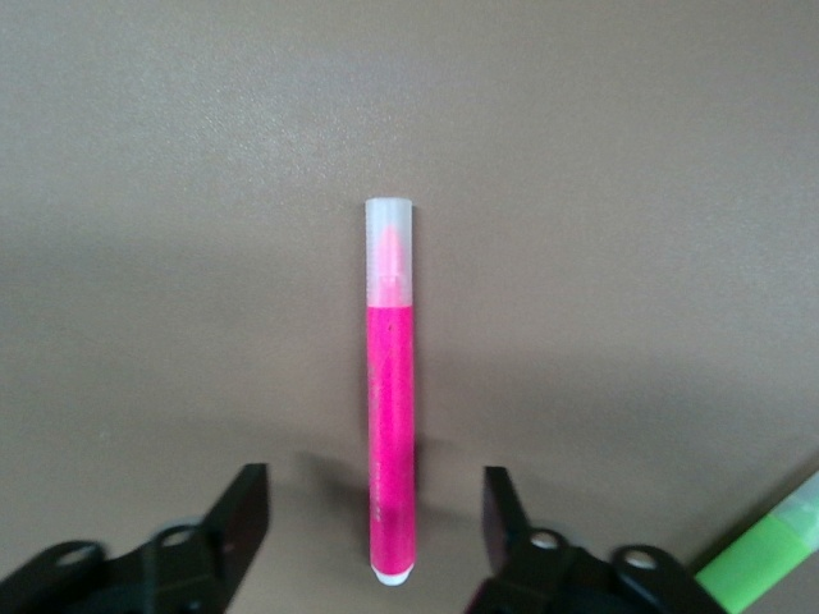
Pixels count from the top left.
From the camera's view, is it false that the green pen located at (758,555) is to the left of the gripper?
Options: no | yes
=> yes
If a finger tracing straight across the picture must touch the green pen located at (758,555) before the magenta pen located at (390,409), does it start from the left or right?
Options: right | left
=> right
